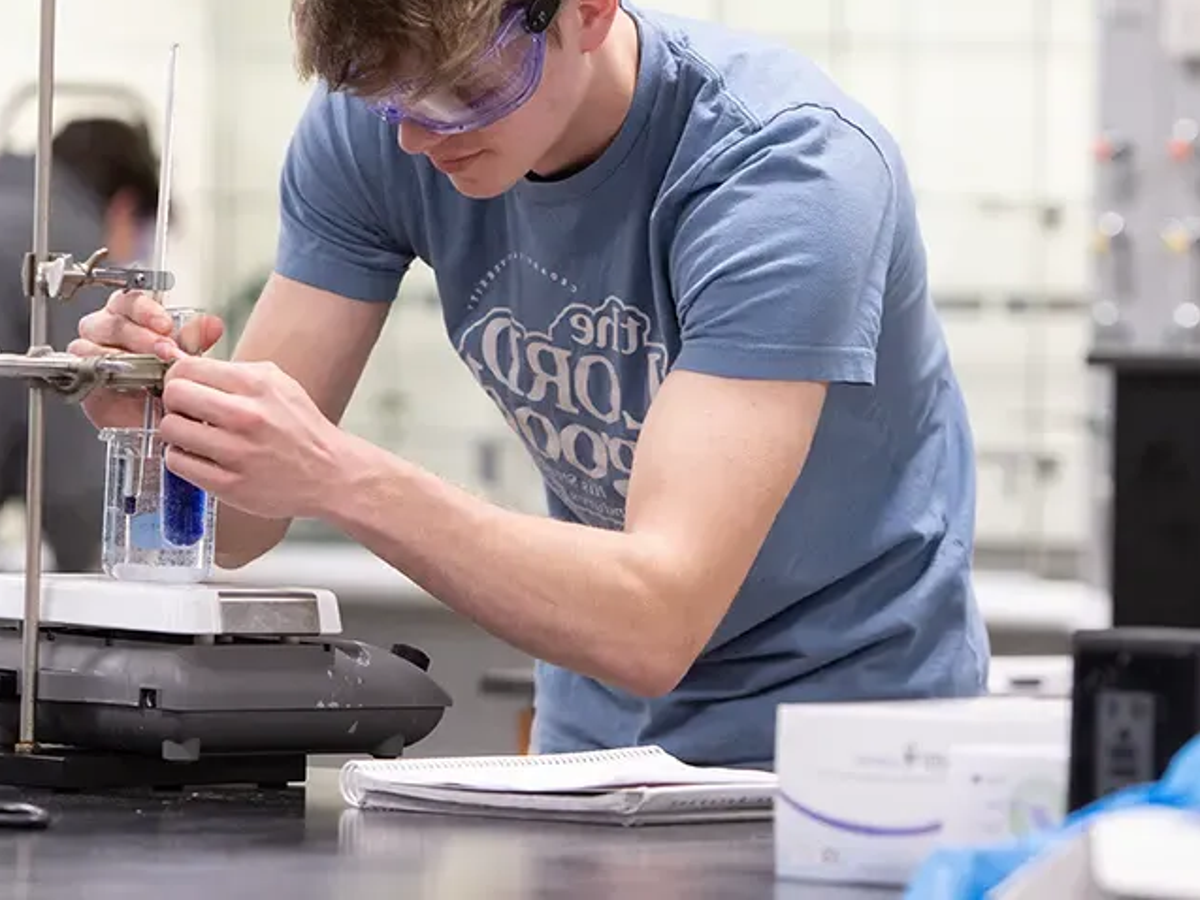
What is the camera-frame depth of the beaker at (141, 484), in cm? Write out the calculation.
Edges: (150, 397), (152, 581)
Physical size across the view ≈ 10.1 cm
Apparent size = √((152 − 150)² + (581 − 397)²) = 184 px
Focal length ≈ 4880 px
Distance = focal length × physical size / apparent size = 4880 × 10.1 / 184 = 267.9 cm
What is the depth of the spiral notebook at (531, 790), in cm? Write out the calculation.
Edges: (338, 784), (775, 784)
Physical size across the view ≈ 22.6 cm
Apparent size = 775 − 338 = 437 px
Distance = focal length × physical size / apparent size = 4880 × 22.6 / 437 = 252.4 cm
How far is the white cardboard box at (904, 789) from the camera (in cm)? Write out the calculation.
Edges: (775, 752), (1067, 752)
Physical size across the view ≈ 13.8 cm
Apparent size = 1067 − 775 = 292 px
Distance = focal length × physical size / apparent size = 4880 × 13.8 / 292 = 230.6 cm
